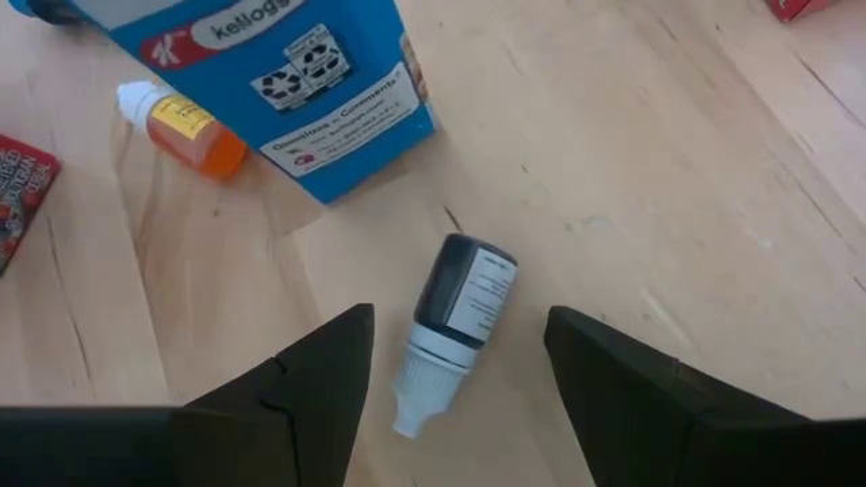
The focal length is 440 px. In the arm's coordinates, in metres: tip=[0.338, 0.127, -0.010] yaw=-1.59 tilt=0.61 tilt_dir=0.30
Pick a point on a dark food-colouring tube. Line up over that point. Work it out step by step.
Dark food-colouring tube: at (453, 318)
Going straight down, the gripper lands at: (471, 320)
Error right in the picture: about -0.002 m
Error up in the picture: about 0.000 m
Picture right, in the arm's axes = (cos(yaw), sin(yaw)) = (cos(-1.59), sin(-1.59)) = (-0.019, -1.000)
Picture up, in the arm's axes = (-sin(yaw), cos(yaw)) = (1.000, -0.019)
Move = error right * picture right + error up * picture up = -0.002 * (-0.019, -1.000) + 0.000 * (1.000, -0.019) = (0.000, 0.002) m
Goal = tip + move = (0.338, 0.127) + (0.000, 0.002) = (0.338, 0.129) m
Distance to move = sqrt(0.000^2 + 0.002^2) = 0.002 m
Lined up before moving (within 0.02 m)? 0.002 < 0.02, so yes
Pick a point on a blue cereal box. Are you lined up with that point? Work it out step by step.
Blue cereal box: at (269, 81)
Going straight down, the gripper lands at: (471, 320)
Error right in the picture: about -0.031 m
Error up in the picture: about 0.040 m
Picture right, in the arm's axes = (cos(yaw), sin(yaw)) = (cos(-1.59), sin(-1.59)) = (-0.019, -1.000)
Picture up, in the arm's axes = (-sin(yaw), cos(yaw)) = (1.000, -0.019)
Move = error right * picture right + error up * picture up = -0.031 * (-0.019, -1.000) + 0.040 * (1.000, -0.019) = (0.041, 0.030) m
Goal = tip + move = (0.338, 0.127) + (0.041, 0.030) = (0.379, 0.157) m
Distance to move = sqrt(0.041^2 + 0.030^2) = 0.051 m
Lined up (within 0.02 m)? 0.051 >= 0.02, so no
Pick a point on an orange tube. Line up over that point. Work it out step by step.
Orange tube: at (183, 129)
Going straight down, the gripper lands at: (471, 320)
Error right in the picture: about -0.078 m
Error up in the picture: about 0.053 m
Picture right, in the arm's axes = (cos(yaw), sin(yaw)) = (cos(-1.59), sin(-1.59)) = (-0.019, -1.000)
Picture up, in the arm's axes = (-sin(yaw), cos(yaw)) = (1.000, -0.019)
Move = error right * picture right + error up * picture up = -0.078 * (-0.019, -1.000) + 0.053 * (1.000, -0.019) = (0.054, 0.077) m
Goal = tip + move = (0.338, 0.127) + (0.054, 0.077) = (0.392, 0.204) m
Distance to move = sqrt(0.054^2 + 0.077^2) = 0.094 m
Lined up before moving (within 0.02 m)? 0.094 >= 0.02, so no
